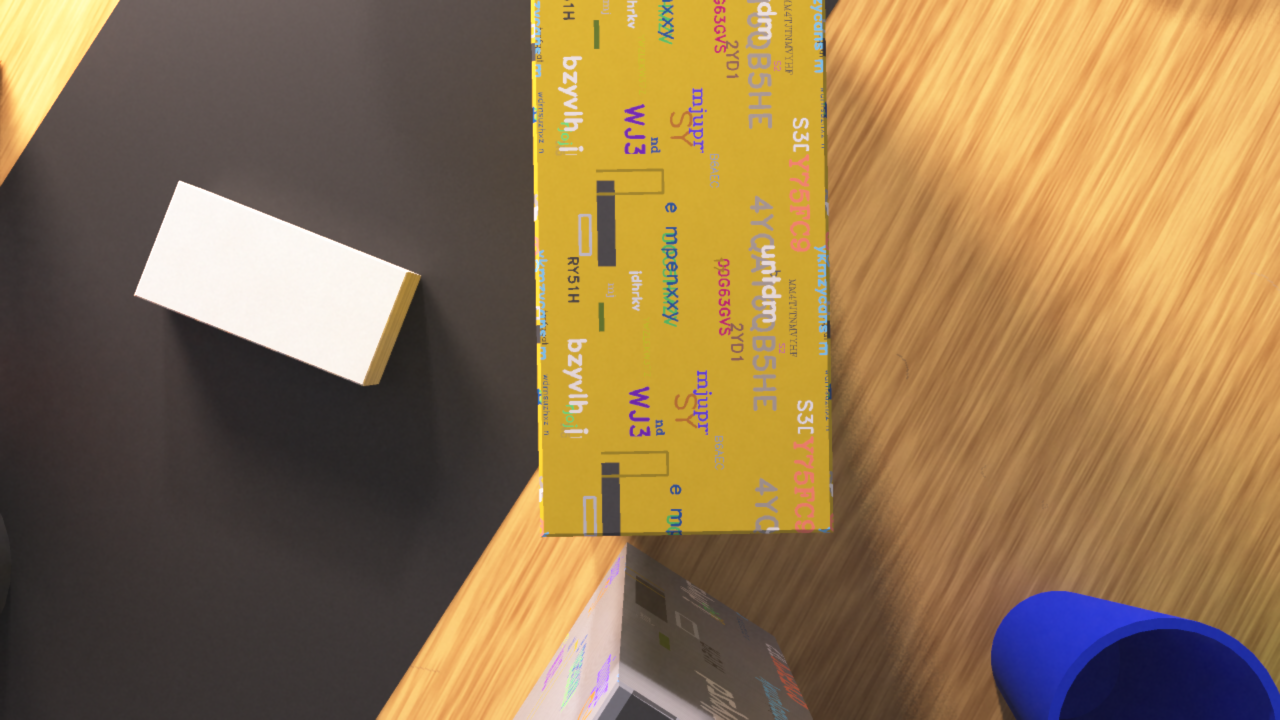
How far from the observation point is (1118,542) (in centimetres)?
52.2

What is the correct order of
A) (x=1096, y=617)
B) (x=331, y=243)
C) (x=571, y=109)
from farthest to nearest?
(x=331, y=243), (x=1096, y=617), (x=571, y=109)

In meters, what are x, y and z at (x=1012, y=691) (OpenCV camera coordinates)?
(0.118, 0.105, 0.474)

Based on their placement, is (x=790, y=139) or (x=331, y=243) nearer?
(x=790, y=139)

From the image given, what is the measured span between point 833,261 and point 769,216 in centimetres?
20.9

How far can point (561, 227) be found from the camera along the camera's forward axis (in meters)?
0.32

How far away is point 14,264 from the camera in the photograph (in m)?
0.52

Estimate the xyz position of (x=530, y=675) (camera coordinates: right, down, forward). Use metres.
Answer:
(-0.038, 0.110, 0.523)

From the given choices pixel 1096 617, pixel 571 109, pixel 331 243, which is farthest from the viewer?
pixel 331 243

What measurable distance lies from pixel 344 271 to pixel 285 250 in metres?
0.02

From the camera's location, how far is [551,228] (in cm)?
31.6

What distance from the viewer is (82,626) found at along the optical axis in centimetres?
52.2

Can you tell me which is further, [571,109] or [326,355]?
[326,355]

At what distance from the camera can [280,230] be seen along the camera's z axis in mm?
491

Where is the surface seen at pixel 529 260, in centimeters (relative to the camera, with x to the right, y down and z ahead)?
(-3.8, -3.4, 52.1)

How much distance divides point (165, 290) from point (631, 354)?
0.23 m

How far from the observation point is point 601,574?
52.2 centimetres

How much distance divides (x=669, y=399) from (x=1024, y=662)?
20.4 cm

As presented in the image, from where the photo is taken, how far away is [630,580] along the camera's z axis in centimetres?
44.2

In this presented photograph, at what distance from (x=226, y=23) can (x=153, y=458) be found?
0.15 m

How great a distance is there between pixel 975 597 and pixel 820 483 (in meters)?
0.23

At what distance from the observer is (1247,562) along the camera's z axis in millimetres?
522

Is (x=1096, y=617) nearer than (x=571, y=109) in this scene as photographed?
No
